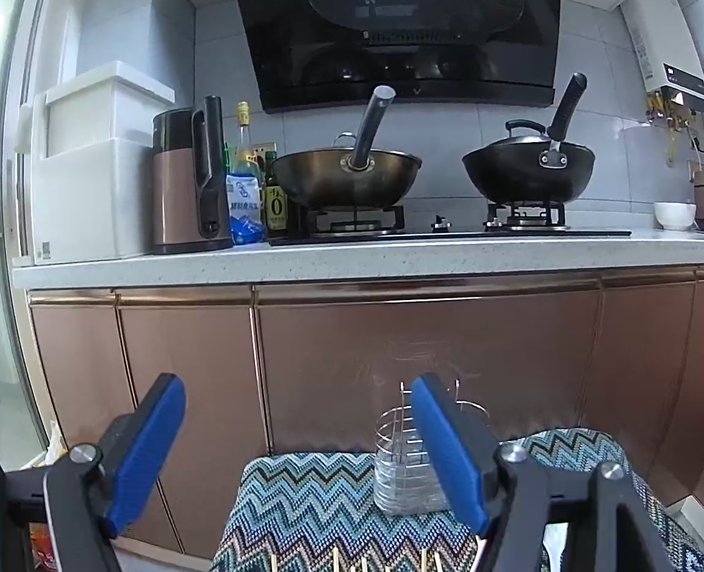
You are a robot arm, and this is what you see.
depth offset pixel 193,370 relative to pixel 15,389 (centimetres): -11.5
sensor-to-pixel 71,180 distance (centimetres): 51.5
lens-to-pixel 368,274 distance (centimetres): 52.2
